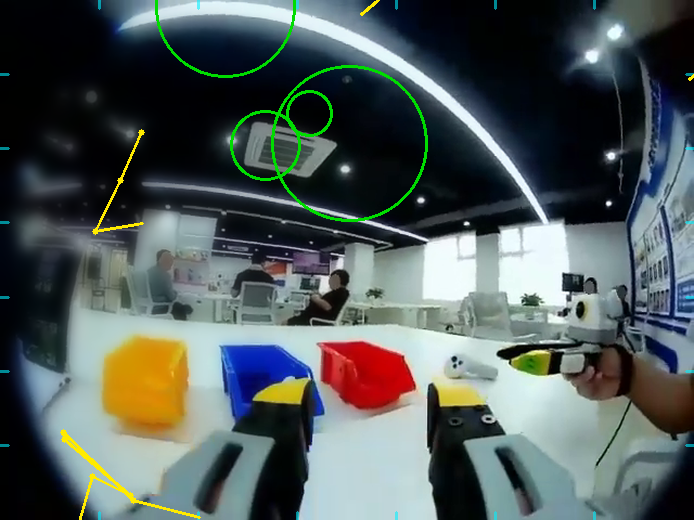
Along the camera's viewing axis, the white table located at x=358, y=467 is 0.18m out.
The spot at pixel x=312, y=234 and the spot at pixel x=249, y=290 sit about 3.43m from each other.
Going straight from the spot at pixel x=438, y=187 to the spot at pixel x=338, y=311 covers 2.60m.
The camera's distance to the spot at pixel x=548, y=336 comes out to 1.54m.
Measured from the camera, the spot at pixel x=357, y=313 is 4.58m away.
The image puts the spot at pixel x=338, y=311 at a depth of 2.53m.
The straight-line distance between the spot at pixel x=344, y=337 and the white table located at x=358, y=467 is 0.74m.
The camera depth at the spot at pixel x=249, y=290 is 2.38m.
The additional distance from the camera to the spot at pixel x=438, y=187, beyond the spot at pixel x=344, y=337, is 2.54m.
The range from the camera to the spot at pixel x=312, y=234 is 5.57m.
